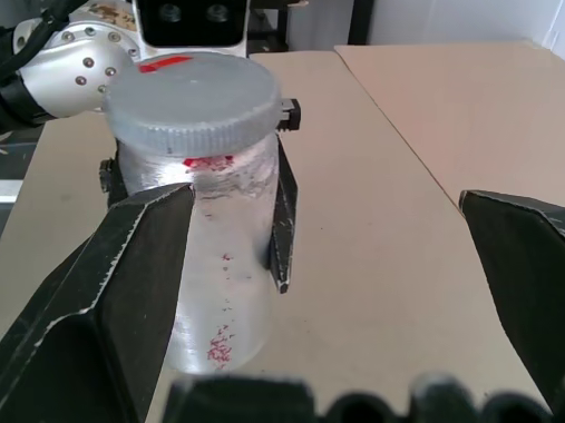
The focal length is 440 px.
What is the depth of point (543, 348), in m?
0.075
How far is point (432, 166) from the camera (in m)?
0.467
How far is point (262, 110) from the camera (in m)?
0.127
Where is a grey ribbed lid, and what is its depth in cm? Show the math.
Position in the image: (207, 105)
Opposite edges: (104, 105), (280, 105)
Span in pixels = 280 − 104 = 176 px
Actual span ≈ 5.0 cm
Distance = focal length × actual span / span in pixels = 440 × 5.0 / 176 = 12.5 cm
